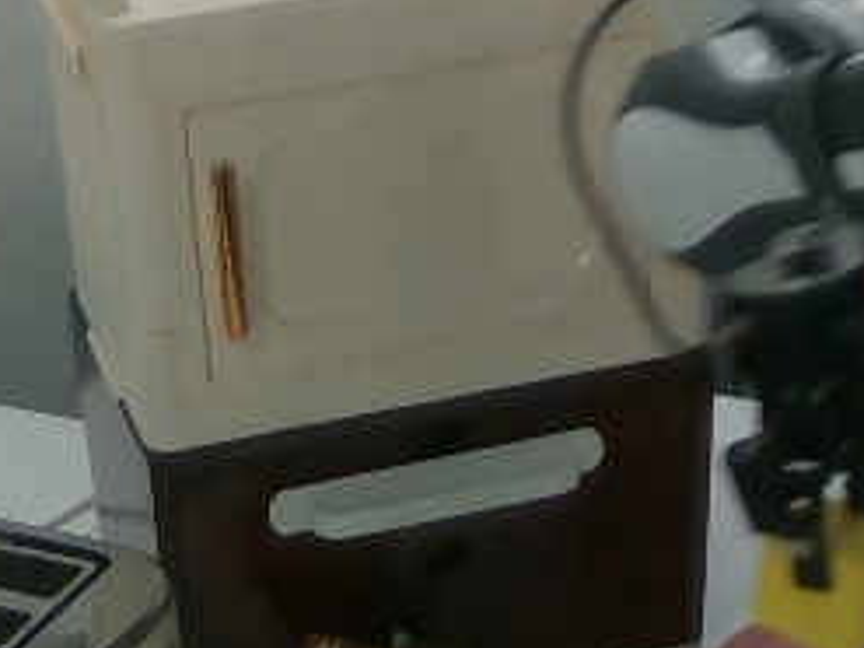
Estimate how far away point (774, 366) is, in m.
1.091
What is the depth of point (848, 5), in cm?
93.9
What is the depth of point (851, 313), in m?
1.077
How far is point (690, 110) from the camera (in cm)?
90.9
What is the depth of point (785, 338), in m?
1.080
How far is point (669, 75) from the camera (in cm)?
92.6
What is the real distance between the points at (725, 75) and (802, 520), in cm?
30.0
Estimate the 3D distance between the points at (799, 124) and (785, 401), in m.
0.264
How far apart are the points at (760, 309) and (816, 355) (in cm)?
3.8
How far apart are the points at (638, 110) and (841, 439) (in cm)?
27.9
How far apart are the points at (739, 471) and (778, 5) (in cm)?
23.8
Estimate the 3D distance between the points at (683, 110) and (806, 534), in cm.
30.3
